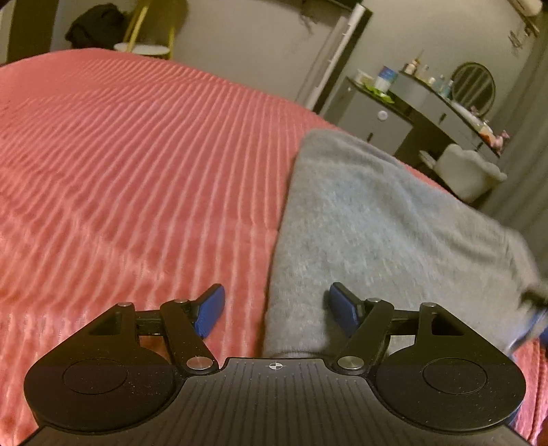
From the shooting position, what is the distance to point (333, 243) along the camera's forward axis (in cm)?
19.1

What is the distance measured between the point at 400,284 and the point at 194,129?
275 mm

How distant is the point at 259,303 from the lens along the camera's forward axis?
16.9 centimetres

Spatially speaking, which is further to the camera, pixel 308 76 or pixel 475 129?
pixel 308 76

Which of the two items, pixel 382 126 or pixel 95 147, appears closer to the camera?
pixel 95 147

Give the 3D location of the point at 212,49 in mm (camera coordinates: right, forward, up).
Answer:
(-433, 1415, 1218)

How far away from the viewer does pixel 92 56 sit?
0.353 m

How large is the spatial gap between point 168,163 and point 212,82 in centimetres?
25.9

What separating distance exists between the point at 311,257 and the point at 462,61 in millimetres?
1986

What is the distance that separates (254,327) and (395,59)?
5.861 ft

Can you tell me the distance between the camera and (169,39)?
4.167 feet

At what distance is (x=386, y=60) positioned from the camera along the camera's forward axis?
1.289 m

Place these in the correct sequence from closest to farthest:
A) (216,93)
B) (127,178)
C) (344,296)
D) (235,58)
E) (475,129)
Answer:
(344,296) < (127,178) < (216,93) < (475,129) < (235,58)

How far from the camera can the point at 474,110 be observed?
1387 millimetres

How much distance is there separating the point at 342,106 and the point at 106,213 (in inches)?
54.56

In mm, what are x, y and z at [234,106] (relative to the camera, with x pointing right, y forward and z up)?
(-64, 368, 189)

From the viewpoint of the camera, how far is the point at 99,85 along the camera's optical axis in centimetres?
28.1

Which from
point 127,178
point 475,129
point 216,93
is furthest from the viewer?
point 475,129

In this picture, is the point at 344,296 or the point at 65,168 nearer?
the point at 344,296

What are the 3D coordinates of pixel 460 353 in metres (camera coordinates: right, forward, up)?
(0.055, 0.054, -0.037)

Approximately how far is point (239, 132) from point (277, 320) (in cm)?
25.4

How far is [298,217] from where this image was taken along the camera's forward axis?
0.689 ft

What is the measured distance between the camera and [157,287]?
0.485 ft
